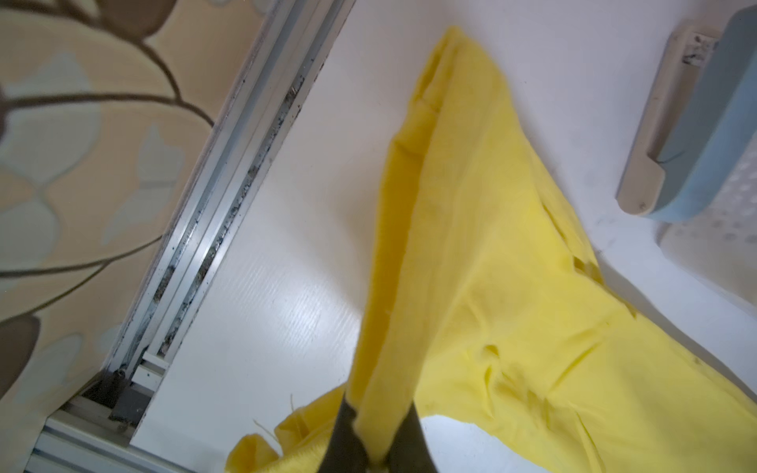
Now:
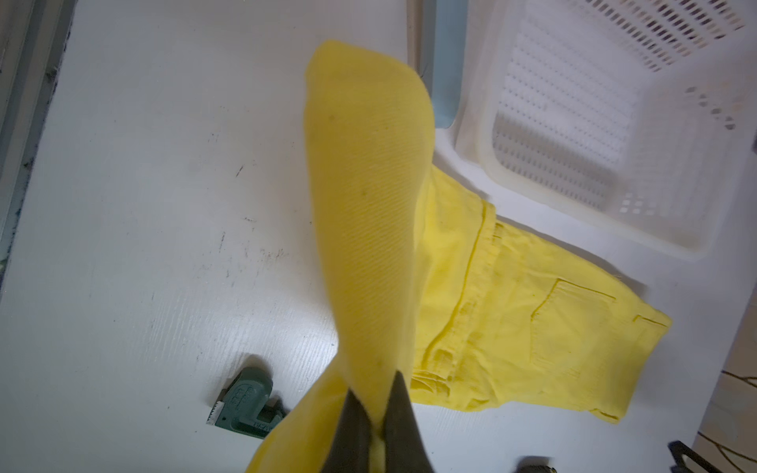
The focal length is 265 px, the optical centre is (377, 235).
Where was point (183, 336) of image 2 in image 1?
[334, 357]
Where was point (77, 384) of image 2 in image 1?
[244, 371]
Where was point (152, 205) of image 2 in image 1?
[344, 234]
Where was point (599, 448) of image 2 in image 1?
out of view
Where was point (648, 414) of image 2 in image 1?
out of view
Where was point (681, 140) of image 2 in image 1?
out of view
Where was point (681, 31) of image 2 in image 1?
out of view
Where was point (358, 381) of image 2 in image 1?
moved
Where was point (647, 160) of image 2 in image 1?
out of view
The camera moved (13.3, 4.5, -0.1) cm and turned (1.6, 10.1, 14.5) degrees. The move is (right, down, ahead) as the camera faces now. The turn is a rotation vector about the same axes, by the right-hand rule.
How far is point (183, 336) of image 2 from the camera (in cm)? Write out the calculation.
Same point in image 1: (334, 357)
Lens distortion: small, but non-square pixels can throw off triangulation
Depth ≈ 26.2 cm
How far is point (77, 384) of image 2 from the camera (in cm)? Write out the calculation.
Same point in image 1: (244, 371)
Lens distortion: small, but non-square pixels can throw off triangulation
Depth ≈ 24.4 cm
